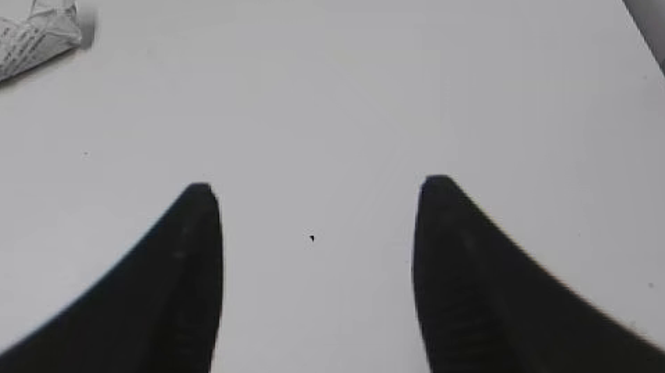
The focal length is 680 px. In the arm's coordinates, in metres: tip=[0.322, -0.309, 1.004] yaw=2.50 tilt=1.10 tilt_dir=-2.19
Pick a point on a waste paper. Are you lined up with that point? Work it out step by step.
Waste paper: pixel (20, 39)
Going straight down, the gripper lands: below the picture
Error right in the picture ≈ -0.184 m
Error up in the picture ≈ 0.232 m
Picture right, in the arm's axes = (cos(yaw), sin(yaw)) = (cos(2.50), sin(2.50)) = (-0.801, 0.598)
Picture up, in the arm's axes = (-sin(yaw), cos(yaw)) = (-0.598, -0.801)
Move = error right × picture right + error up × picture up = -0.184 × (-0.801, 0.598) + 0.232 × (-0.598, -0.801) = (0.009, -0.296) m
Target = tip + move = (0.322, -0.309) + (0.009, -0.296) = (0.331, -0.605) m
Distance to move = √(0.009² + (-0.296)²) = 0.296 m
Lined up (within 0.02 m)? 0.296 ≥ 0.02, so no
